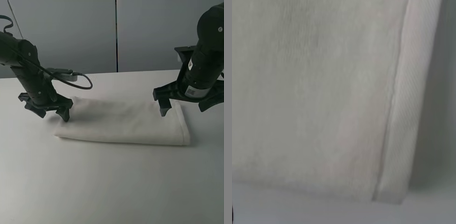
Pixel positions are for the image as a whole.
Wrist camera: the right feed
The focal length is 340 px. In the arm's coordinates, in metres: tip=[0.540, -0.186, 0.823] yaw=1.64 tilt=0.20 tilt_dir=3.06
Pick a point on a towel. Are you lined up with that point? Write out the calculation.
Towel: pixel (297, 68)
Where the gripper would land: (348, 113)
Gap right in the image ≈ -0.031 m
Gap up in the image ≈ 0.028 m
Image right, in the arm's axes = (cos(yaw), sin(yaw)) = (cos(1.64), sin(1.64)) = (-0.069, 0.998)
Image up, in the arm's axes = (-sin(yaw), cos(yaw)) = (-0.998, -0.069)
Move = gap right · image right + gap up · image up = -0.031 · (-0.069, 0.998) + 0.028 · (-0.998, -0.069) = (-0.026, -0.033) m
New position = tip + move = (0.540, -0.186) + (-0.026, -0.033) = (0.514, -0.219) m
Distance to move = √((-0.026)² + (-0.033)²) = 0.042 m
Lined up (within 0.02 m)? 0.042 ≥ 0.02, so no
